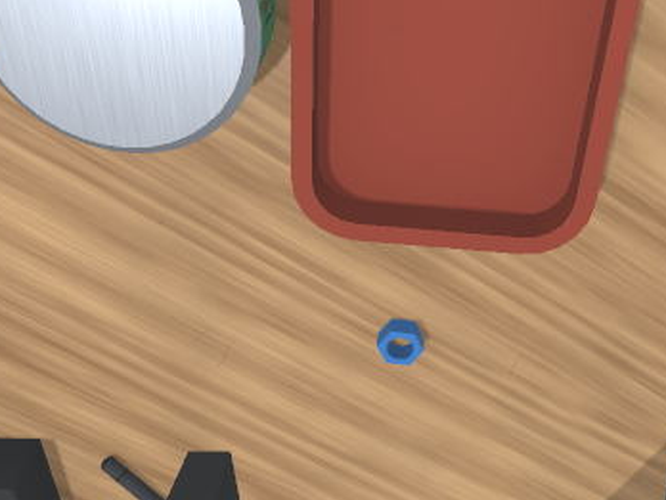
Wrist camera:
Prompt: From this vantage point, how far off is the pen at <140, 489>? (in cm) Return JSON.
Response: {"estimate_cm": 42}

Prompt: So how much further back is the spot at <360, 495> than the tray at <462, 27>, then? (in cm) Return JSON.
Response: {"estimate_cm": 13}

Prompt: If I drew a straight line from the nut at <400, 351> to the spot at <360, 495>, how long would it be? (in cm) Return JSON.
Response: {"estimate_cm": 9}

Prompt: How much distance separates the camera from the nut at <400, 351>? (in cm) Return JSON.
Response: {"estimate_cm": 37}

Prompt: Next, the distance between the tray at <462, 27> and the pen at <140, 489>. (in cm) Return JSON.
Response: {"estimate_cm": 25}

